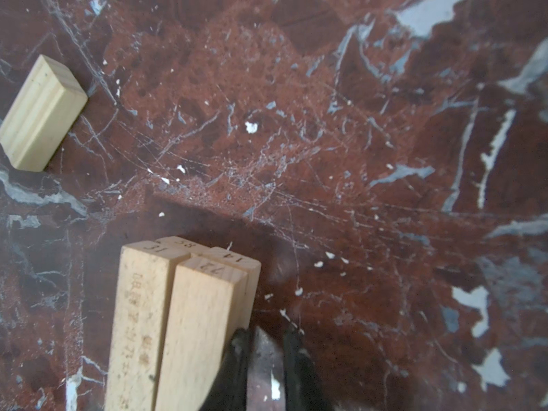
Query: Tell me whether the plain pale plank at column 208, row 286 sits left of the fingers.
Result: yep
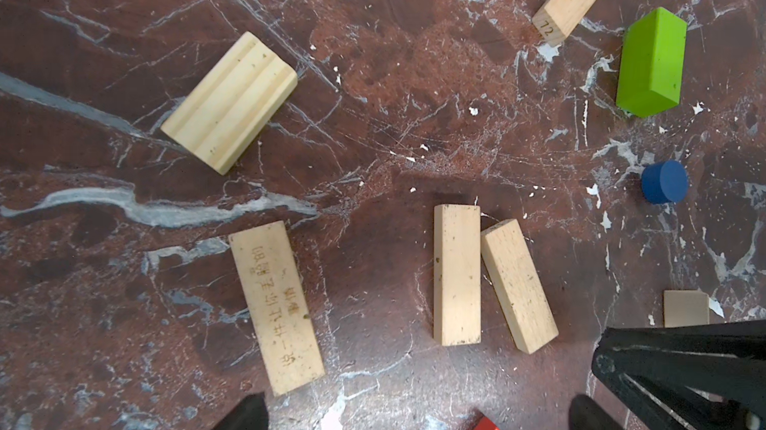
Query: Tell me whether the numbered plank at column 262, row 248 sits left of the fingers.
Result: yep
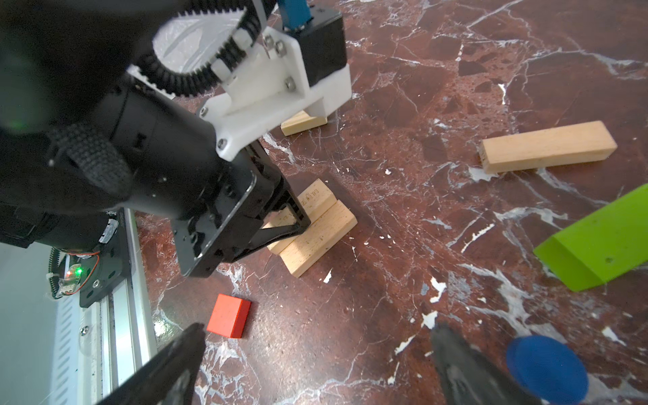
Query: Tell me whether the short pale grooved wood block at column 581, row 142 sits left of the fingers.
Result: nope
